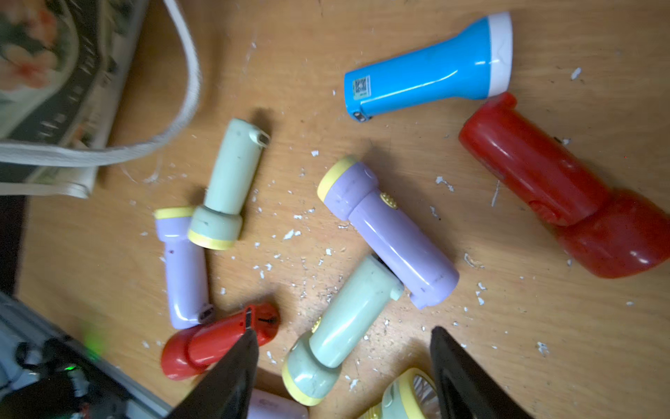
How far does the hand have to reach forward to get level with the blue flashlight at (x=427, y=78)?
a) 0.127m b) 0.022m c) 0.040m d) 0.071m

a) 0.127m

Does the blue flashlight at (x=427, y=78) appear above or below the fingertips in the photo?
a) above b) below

a) above

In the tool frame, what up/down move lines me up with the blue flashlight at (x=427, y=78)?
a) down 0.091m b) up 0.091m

b) up 0.091m

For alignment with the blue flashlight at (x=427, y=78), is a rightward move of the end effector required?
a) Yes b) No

a) Yes

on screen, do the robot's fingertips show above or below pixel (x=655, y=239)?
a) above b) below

b) below

